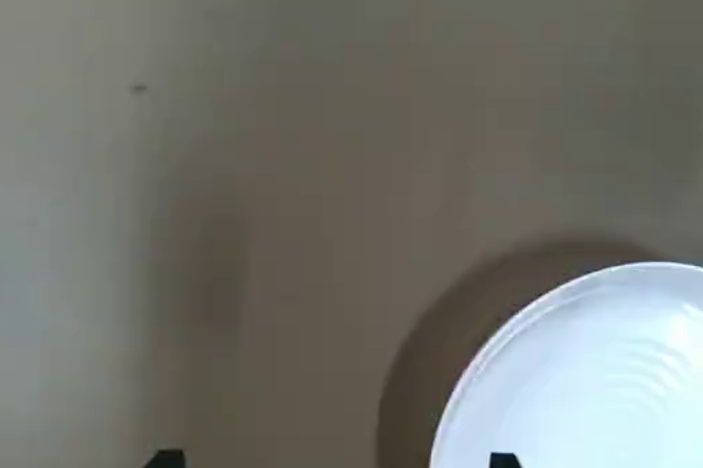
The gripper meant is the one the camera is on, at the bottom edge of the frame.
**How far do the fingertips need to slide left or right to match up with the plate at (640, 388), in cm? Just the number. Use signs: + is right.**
+13.2

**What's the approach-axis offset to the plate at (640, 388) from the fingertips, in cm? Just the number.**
8.8

